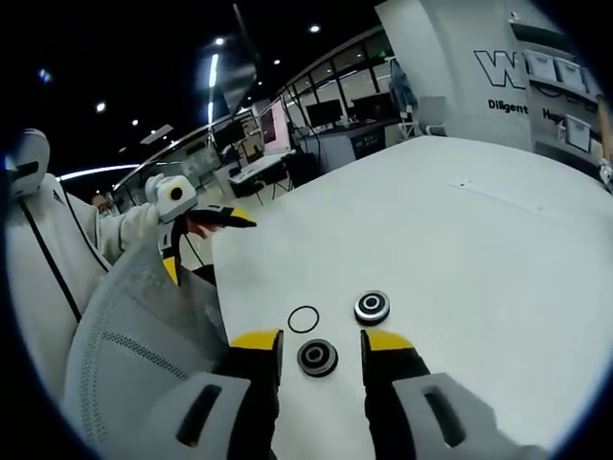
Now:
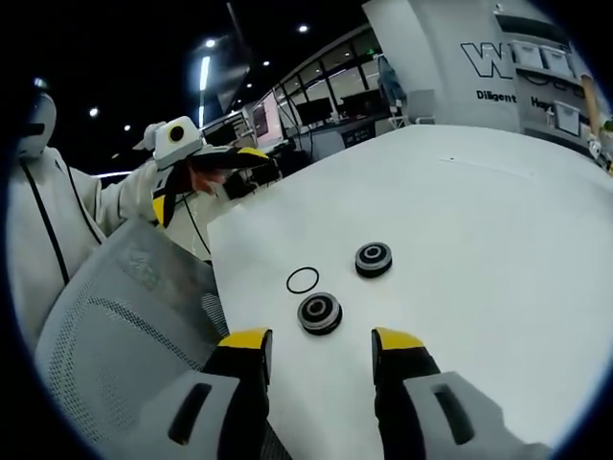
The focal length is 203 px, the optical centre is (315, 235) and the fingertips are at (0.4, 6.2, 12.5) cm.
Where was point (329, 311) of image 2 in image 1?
[326, 359]
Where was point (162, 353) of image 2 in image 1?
[172, 381]
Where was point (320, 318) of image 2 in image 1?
[318, 365]
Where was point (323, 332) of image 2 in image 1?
[321, 375]
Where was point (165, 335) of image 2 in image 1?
[173, 364]
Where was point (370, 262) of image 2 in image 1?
[368, 312]
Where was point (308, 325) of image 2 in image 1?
[307, 370]
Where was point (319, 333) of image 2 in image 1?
[317, 375]
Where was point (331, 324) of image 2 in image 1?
[328, 369]
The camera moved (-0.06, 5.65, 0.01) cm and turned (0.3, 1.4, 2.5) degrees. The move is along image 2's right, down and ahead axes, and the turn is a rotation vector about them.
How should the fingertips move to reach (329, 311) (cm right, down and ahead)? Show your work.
Same point in image 1: (326, 359)
Lens distortion: too large to triangulate
Depth by eye ≈ 17.7 cm
Right of the camera ≈ 1.2 cm
Down from the camera ≈ 7.0 cm
From the fingertips = (right, down, depth) - fingertips = (1.2, 7.0, 17.7) - (0.4, 6.2, 12.5) = (0.8, 0.8, 5.2) cm
Is that point where the fingertips would close? no
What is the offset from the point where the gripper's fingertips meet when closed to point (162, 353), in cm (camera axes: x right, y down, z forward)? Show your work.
Same point in image 1: (172, 381)
Lens distortion: too large to triangulate
Depth by eye ≈ 13.5 cm
Right of the camera ≈ -15.6 cm
Down from the camera ≈ 12.0 cm
From the fingertips = (right, down, depth) - fingertips = (-15.6, 12.0, 13.5) - (0.4, 6.2, 12.5) = (-16.0, 5.8, 1.0) cm
Is that point where the fingertips would close? no
